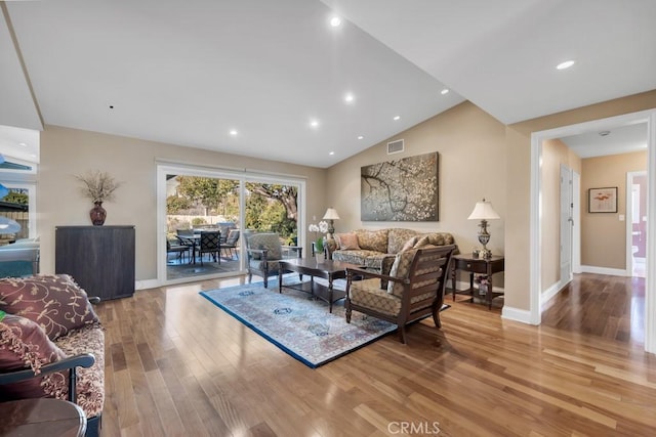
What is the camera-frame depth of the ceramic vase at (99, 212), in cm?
436.3
